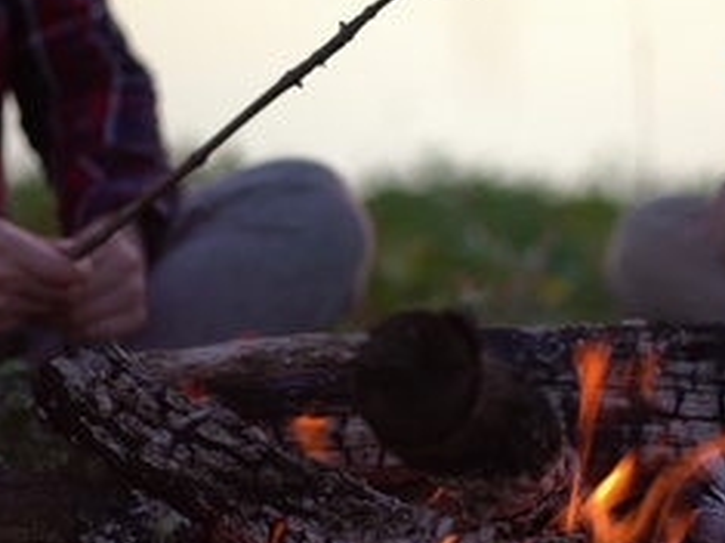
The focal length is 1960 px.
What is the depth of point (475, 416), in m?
1.919
